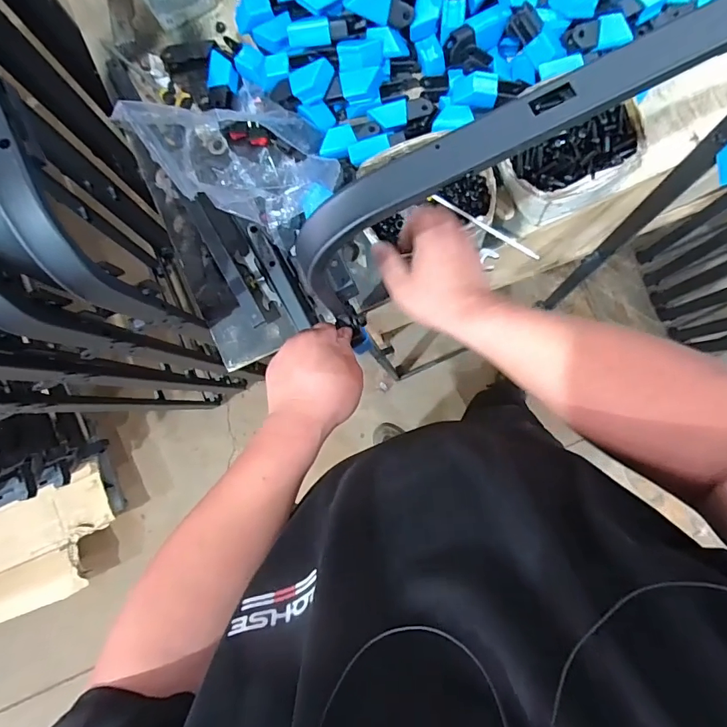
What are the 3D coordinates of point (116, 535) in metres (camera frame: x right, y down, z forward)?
(-0.752, 0.525, 1.361)

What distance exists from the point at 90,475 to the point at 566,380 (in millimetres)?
1377

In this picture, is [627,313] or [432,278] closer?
[432,278]

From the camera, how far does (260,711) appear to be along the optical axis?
0.214 metres

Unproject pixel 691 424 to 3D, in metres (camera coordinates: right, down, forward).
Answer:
(0.215, 0.040, 0.294)

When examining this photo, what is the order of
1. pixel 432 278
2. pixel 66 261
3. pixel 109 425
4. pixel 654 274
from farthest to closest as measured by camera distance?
pixel 109 425, pixel 654 274, pixel 432 278, pixel 66 261

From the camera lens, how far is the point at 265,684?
227mm

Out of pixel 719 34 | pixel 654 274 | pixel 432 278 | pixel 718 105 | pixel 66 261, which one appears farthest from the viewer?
pixel 654 274

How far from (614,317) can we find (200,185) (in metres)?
1.207

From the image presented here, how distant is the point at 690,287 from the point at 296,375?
1.187 meters

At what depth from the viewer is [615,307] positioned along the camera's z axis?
4.347 feet

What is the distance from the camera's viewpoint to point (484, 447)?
0.328m

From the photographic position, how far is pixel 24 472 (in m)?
1.083

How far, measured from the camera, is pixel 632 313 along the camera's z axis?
131.2 cm

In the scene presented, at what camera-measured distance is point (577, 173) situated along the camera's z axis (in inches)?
21.12

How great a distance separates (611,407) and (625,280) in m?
1.208

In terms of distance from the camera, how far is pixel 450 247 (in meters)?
0.427

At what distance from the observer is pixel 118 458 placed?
1414 mm

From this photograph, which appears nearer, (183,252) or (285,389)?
(285,389)

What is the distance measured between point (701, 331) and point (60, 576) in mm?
1923

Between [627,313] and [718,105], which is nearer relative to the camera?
[718,105]

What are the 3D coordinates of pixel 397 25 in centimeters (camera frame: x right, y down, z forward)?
(4.3, -42.9, 56.8)

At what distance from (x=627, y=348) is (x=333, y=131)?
47.4 centimetres
